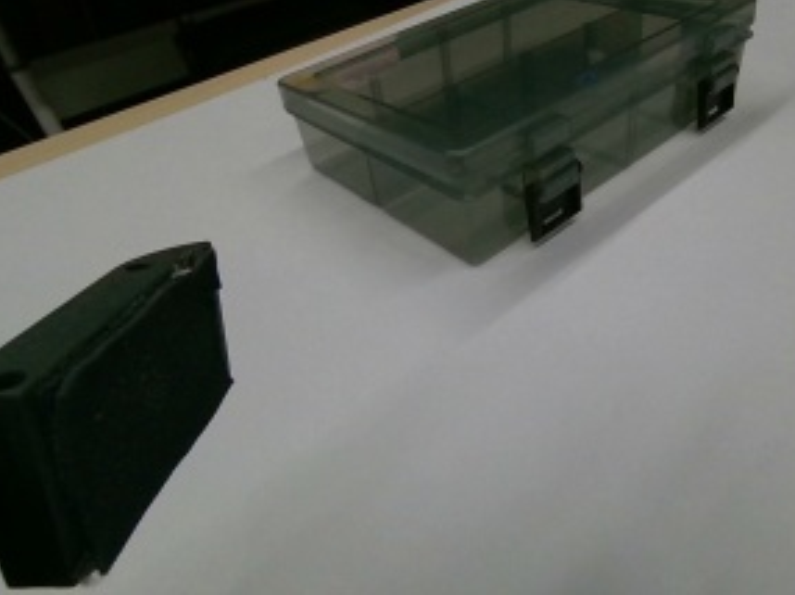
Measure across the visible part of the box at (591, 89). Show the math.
True size: about 21.1 cm
Endpoints: (342, 184), (750, 29)
Size in the image = sqrt((750 - 342)^2 + (184 - 29)^2) = 436 px
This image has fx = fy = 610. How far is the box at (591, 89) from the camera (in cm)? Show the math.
Distance from the camera = focal length * true size / size in the image = 610 * 21.1 / 436 = 29.5 cm
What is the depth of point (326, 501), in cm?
16.2
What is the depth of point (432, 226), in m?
0.24
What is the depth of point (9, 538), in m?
0.06
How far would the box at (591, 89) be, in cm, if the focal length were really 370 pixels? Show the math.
Distance from the camera = focal length * true size / size in the image = 370 * 21.1 / 436 = 17.9 cm
